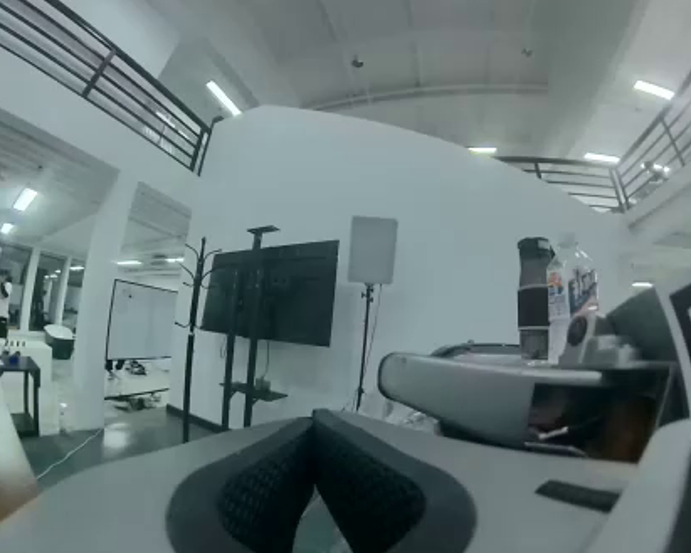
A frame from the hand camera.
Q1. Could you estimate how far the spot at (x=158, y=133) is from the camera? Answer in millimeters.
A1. Around 2262mm

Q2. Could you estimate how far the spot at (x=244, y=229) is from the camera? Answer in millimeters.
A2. Around 2413mm

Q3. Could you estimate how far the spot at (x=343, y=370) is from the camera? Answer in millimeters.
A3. Around 1854mm

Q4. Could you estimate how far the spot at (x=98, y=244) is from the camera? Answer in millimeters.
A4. Around 1634mm

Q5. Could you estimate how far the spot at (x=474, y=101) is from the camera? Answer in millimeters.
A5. Around 4784mm

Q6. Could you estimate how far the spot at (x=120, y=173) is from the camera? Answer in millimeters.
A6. Around 1750mm

